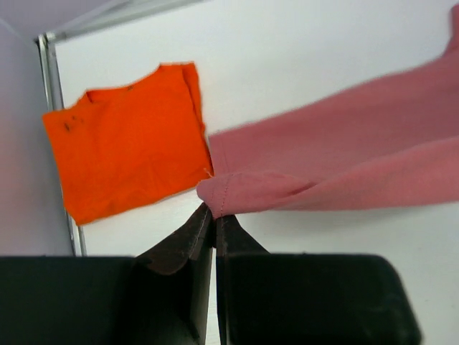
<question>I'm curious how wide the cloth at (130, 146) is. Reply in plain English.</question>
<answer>25.5 centimeters or so.</answer>
